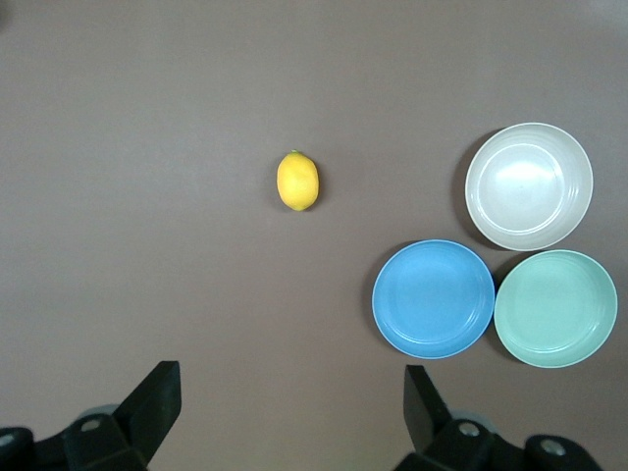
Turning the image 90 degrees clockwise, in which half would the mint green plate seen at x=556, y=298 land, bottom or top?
bottom
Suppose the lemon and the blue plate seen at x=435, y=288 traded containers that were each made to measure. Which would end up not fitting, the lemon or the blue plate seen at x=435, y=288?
the blue plate
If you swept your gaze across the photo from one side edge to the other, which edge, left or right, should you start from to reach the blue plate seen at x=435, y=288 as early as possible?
right
